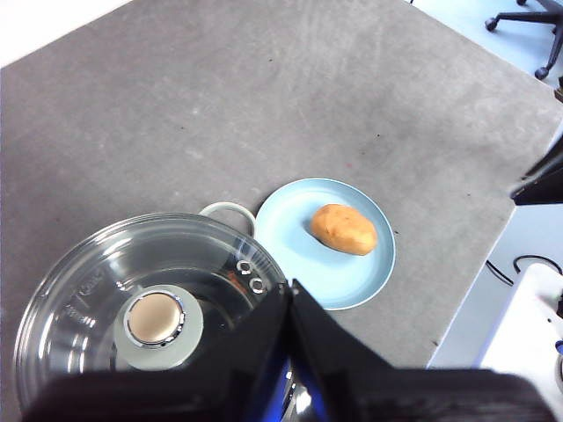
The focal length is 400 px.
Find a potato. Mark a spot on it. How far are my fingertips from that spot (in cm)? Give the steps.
Where the fingertips would meet: pixel (287, 291), depth ≈ 13.3 cm
Potato: pixel (339, 226), depth ≈ 54.0 cm
Ahead = object depth - fingertip depth = 54.0 - 13.3 = 40.7 cm
Right of the fingertips ≈ 6.9 cm
Down from the fingertips ≈ -0.7 cm
Total distance = √(ahead² + right² + down²) = √(40.7² + 6.9² + (-0.7)²) = 41.3 cm
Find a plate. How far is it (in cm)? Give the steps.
Location: (343, 280)
Edges: (273, 193), (384, 283)
Span in the image = √((384 - 273)² + (283 - 193)²) = 143 px
Physical span ≈ 20.2 cm
Depth = focal length × physical span / span in the image = 400 × 20.2 / 143 = 56.5 cm
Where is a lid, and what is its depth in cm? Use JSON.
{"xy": [153, 287], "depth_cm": 33.3}
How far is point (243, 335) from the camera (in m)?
0.092
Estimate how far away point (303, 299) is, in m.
0.112
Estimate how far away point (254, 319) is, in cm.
10.0
